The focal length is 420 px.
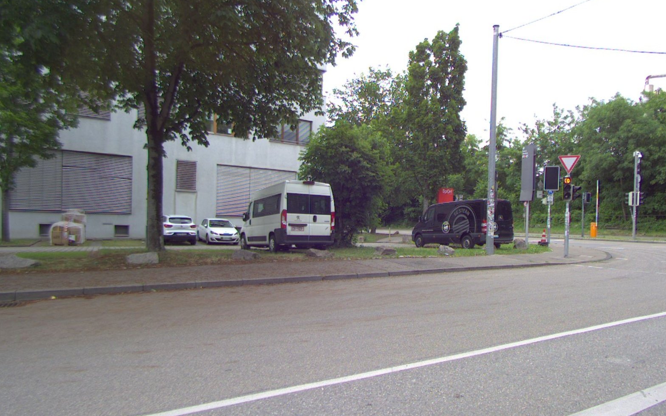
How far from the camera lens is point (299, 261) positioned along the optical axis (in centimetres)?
1228

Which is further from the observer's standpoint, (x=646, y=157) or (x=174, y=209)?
(x=646, y=157)

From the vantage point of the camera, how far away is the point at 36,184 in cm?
2456

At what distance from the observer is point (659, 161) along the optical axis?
35.1 meters

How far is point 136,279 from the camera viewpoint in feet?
29.0

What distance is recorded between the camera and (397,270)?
37.9ft

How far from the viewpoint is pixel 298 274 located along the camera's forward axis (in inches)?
403

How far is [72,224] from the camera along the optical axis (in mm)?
20938

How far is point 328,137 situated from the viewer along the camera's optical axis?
1745 cm

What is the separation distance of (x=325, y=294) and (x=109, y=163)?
2274 cm

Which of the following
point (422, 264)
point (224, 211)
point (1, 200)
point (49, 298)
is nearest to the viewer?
point (49, 298)

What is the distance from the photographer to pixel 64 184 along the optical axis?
25.2 meters

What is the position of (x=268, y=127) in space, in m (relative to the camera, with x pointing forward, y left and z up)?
(14.48, 2.14, 2.61)

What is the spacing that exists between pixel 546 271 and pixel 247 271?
8.52m

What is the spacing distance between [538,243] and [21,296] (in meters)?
20.1

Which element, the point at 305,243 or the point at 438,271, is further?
the point at 305,243

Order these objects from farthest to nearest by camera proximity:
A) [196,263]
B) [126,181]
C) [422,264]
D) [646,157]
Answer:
[646,157] → [126,181] → [422,264] → [196,263]

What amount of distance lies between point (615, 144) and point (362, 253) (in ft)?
113

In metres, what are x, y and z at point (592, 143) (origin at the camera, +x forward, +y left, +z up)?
(37.36, -24.06, 5.81)

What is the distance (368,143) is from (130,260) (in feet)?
33.8

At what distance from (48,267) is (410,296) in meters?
8.40

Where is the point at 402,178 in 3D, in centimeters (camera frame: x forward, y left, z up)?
(2952, -499, 200)

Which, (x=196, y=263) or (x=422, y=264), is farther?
(x=422, y=264)
